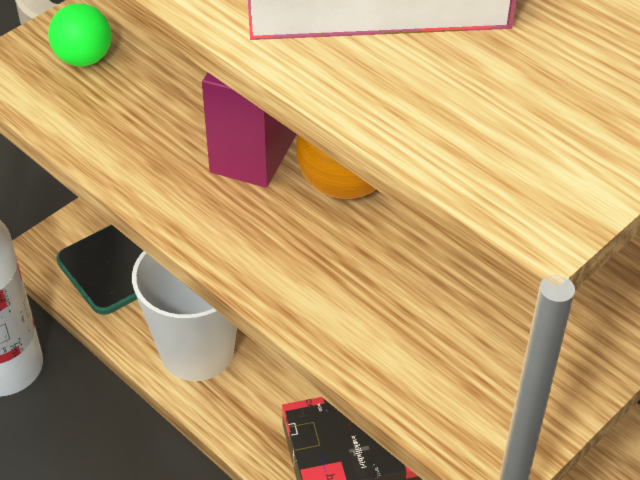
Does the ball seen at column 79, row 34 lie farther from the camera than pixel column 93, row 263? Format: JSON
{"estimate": false}
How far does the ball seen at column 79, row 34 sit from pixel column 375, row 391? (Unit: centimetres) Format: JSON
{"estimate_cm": 32.9}
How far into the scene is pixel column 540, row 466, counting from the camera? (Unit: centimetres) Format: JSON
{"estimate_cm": 67.5}
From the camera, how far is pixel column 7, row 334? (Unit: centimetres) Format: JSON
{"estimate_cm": 90.8}
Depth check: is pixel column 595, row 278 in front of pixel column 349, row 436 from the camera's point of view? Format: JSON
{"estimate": true}
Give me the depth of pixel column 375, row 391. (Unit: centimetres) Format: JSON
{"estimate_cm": 70.6}
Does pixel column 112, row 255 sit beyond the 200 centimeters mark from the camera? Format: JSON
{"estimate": false}
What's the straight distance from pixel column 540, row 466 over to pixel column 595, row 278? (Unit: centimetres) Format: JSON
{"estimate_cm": 13.8}
